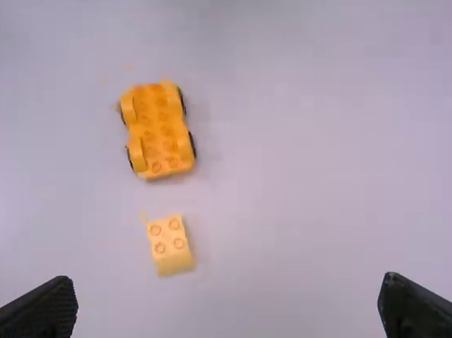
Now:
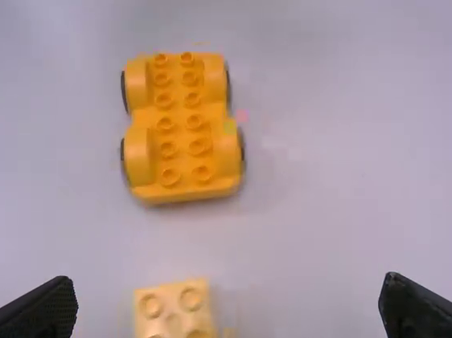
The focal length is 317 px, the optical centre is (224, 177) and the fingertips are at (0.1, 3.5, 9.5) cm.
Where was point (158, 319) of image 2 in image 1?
[159, 235]
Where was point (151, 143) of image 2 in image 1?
[143, 147]
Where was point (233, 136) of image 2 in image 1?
[187, 136]
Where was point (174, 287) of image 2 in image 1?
[166, 220]
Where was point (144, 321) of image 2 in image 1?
[152, 237]
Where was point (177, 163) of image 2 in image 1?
[158, 157]
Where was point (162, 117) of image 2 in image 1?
[145, 130]
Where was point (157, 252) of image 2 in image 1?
[155, 204]
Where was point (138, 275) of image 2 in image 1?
[147, 217]
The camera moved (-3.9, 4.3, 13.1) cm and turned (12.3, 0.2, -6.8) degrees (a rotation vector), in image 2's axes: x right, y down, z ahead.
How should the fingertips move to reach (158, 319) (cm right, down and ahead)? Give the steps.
Same point in image 1: (159, 235)
Lens distortion: small
Without the rotation = (159, 235) rotated by (-12.3, -0.2, 6.8) degrees = (143, 300)
Parallax in y = 300 - 319 = -19 px
Pixels from centre = 300 - 177 = 123 px
Depth = (focal length · move down - pixels from centre · move ahead) / parallax = (317 · 4.3 - 123 · 13.1) / (-19) = (1363.1 - 1611.3) / (-19) = -248.2 / (-19) = 13.1 cm
Right of the camera = (x - centre x) · depth / focal length = (158 - 224) · 13.1 / 317 = -2.7 cm
Down from the camera = (y - centre y) · depth / focal length = (319 - 177) · 13.1 / 317 = 5.9 cm
From the fingertips = (right, down, depth) - fingertips = (-2.7, 5.9, 13.1) - (0.1, 3.5, 9.5) = (-2.8, 2.4, 3.6) cm
Between the fingers? no
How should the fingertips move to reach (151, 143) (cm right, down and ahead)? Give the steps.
Same point in image 1: (143, 147)
Lens distortion: small
Without the rotation = (143, 147) rotated by (-12.3, -0.2, 6.8) degrees = (142, 206)
Parallax in y = 206 - 143 = 63 px
Pixels from centre = 206 - 177 = 29 px
Depth = (focal length · move down - pixels from centre · move ahead) / parallax = (317 · 4.3 - 29 · 13.1) / 63 = (1363.1 - 379.9) / 63 = 983.2 / 63 = 15.6 cm
Right of the camera = (x - centre x) · depth / focal length = (151 - 224) · 15.6 / 317 = -3.6 cm
Down from the camera = (y - centre y) · depth / focal length = (143 - 177) · 15.6 / 317 = -1.7 cm
From the fingertips = (right, down, depth) - fingertips = (-3.6, -1.7, 15.6) - (0.1, 3.5, 9.5) = (-3.7, -5.2, 6.1) cm
Between the fingers? no
